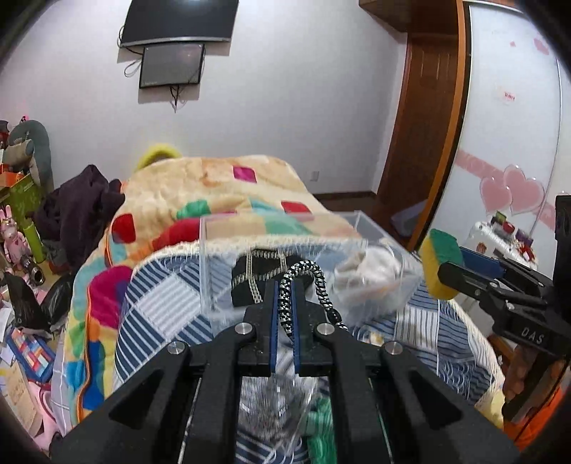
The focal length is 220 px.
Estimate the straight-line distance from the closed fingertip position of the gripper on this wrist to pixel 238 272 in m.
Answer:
0.140

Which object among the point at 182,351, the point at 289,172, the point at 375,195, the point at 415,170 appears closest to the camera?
the point at 182,351

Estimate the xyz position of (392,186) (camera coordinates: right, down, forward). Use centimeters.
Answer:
(111.8, -47.4, 209.3)

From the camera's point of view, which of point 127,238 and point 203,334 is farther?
point 127,238

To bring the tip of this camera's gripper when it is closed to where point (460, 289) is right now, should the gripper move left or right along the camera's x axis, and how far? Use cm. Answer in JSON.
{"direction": "right", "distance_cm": 13.1}

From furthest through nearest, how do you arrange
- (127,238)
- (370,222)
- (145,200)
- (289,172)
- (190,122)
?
(190,122) > (289,172) > (145,200) > (127,238) > (370,222)

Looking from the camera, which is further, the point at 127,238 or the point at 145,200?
the point at 145,200

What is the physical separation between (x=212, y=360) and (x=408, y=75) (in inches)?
99.91

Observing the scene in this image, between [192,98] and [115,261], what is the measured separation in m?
1.175

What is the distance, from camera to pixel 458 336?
0.733ft

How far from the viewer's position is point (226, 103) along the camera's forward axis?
1.253 m

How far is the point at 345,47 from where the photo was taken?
1.314 metres

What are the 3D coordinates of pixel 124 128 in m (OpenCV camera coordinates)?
(-1.026, -0.654, 1.004)

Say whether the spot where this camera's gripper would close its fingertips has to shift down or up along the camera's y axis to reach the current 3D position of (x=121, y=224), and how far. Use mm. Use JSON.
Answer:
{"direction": "up", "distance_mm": 53}

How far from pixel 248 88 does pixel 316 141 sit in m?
0.733

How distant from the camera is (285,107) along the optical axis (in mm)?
1449

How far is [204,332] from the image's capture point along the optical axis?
0.205m

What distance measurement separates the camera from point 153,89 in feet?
3.184

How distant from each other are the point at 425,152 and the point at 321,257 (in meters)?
1.944

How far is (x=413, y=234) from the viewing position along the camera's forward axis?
1.310 meters

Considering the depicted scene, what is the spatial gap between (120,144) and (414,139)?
2.435m

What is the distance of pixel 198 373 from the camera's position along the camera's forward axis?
0.062m

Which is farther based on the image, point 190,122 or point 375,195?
point 375,195

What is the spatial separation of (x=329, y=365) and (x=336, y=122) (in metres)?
1.968

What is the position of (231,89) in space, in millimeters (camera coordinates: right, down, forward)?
(-362, -940, 1212)

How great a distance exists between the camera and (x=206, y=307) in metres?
0.157

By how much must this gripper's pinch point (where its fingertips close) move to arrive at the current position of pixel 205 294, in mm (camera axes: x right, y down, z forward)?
(-66, 17, 38)
